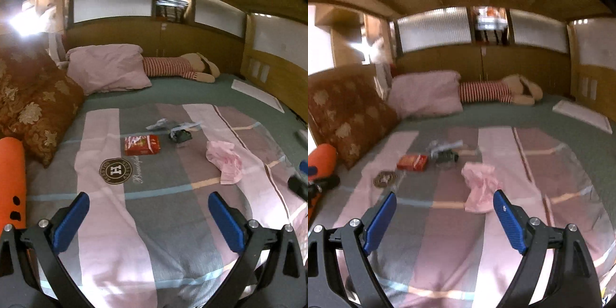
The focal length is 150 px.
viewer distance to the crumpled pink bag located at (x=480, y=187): 31.5cm
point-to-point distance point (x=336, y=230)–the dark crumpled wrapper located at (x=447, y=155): 35.7cm
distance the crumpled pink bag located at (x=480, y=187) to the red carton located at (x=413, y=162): 22.6cm
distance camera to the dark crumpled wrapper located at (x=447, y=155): 40.6cm
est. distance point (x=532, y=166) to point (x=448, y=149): 25.5cm
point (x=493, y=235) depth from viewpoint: 24.5cm
